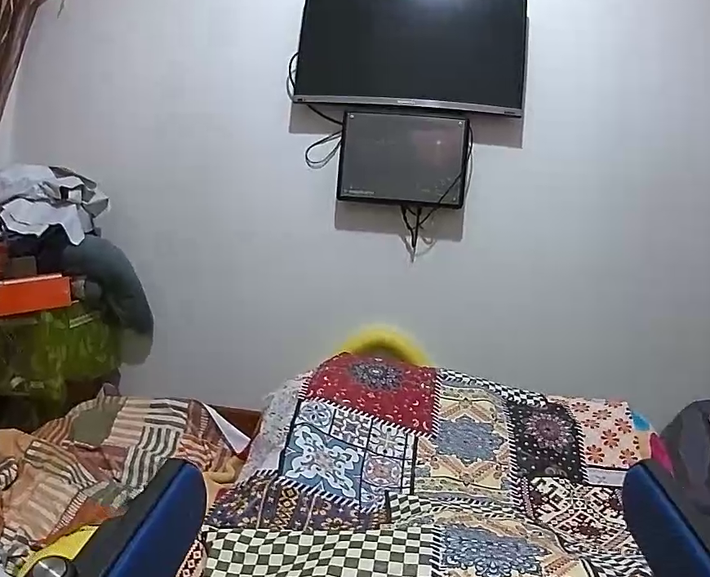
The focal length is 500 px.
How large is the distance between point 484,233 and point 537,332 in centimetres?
38.5

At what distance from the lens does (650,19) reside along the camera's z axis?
1.436 meters

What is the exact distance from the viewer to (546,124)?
1540 mm

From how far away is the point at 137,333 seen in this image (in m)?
1.781

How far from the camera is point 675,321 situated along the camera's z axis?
1.549 metres

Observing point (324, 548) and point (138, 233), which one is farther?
point (138, 233)

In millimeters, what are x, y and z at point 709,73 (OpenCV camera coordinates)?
(1312, -861, 1427)

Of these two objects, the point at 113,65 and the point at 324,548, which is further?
the point at 113,65

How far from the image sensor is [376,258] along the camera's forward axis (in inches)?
65.35

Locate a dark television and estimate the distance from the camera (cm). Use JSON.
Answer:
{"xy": [410, 49], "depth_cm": 149.9}

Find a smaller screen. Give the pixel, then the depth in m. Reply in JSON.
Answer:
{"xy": [404, 159], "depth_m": 1.542}

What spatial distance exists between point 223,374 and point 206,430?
0.690 m

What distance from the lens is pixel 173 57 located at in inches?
65.62

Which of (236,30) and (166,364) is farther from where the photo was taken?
(166,364)

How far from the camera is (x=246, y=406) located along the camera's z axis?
1.775 metres

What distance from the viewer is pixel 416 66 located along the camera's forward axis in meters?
1.503

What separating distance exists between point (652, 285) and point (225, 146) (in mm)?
1584

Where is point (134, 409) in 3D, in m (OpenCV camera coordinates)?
(-0.553, 0.287, 1.131)

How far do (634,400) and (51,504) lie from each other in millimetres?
1807
